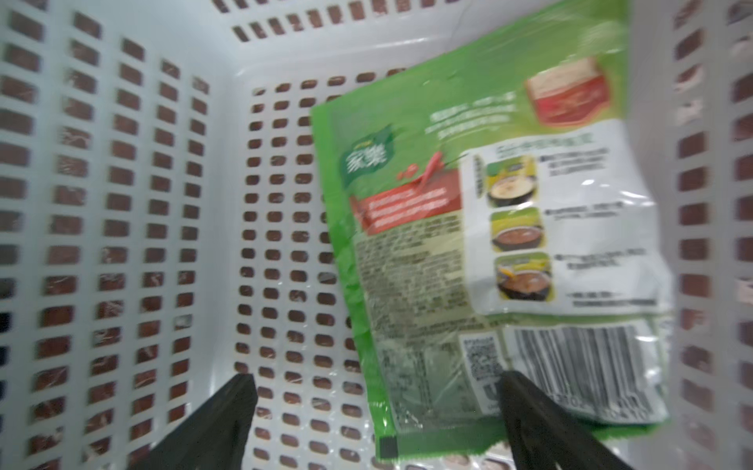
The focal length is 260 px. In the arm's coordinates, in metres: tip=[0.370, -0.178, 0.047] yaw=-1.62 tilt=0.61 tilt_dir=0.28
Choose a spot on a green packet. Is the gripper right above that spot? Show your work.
Green packet: pixel (492, 217)
Spot straight below the gripper: (386, 363)
Offset right in the image ≈ 0.042 m
Offset up in the image ≈ 0.056 m
Image right, in the arm's axes = (cos(yaw), sin(yaw)) = (cos(-1.62), sin(-1.62)) = (-0.049, -0.999)
Image up, in the arm's axes = (-sin(yaw), cos(yaw)) = (0.999, -0.049)
Move = offset right × image right + offset up × image up = 0.042 × (-0.049, -0.999) + 0.056 × (0.999, -0.049) = (0.054, -0.045) m
New position = tip + move = (0.370, -0.178) + (0.054, -0.045) = (0.424, -0.223) m
Distance to move = √(0.054² + (-0.045)²) = 0.070 m
Lined up (within 0.02 m)? 0.070 ≥ 0.02, so no
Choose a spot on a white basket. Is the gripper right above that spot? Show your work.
White basket: pixel (186, 209)
Spot straight below the gripper: (386, 363)
Offset right in the image ≈ -0.100 m
Offset up in the image ≈ 0.066 m
Image right, in the arm's axes = (cos(yaw), sin(yaw)) = (cos(-1.62), sin(-1.62)) = (-0.049, -0.999)
Image up, in the arm's axes = (-sin(yaw), cos(yaw)) = (0.999, -0.049)
Move = offset right × image right + offset up × image up = -0.100 × (-0.049, -0.999) + 0.066 × (0.999, -0.049) = (0.071, 0.097) m
New position = tip + move = (0.370, -0.178) + (0.071, 0.097) = (0.441, -0.081) m
Distance to move = √(0.071² + 0.097²) = 0.120 m
Lined up (within 0.02 m)? 0.120 ≥ 0.02, so no
